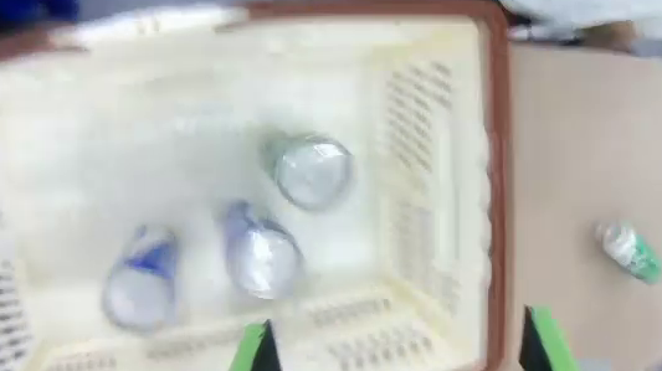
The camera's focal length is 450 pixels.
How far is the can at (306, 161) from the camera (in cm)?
29.8
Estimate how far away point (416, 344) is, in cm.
33.9
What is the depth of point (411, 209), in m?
0.382
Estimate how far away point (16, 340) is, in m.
0.291
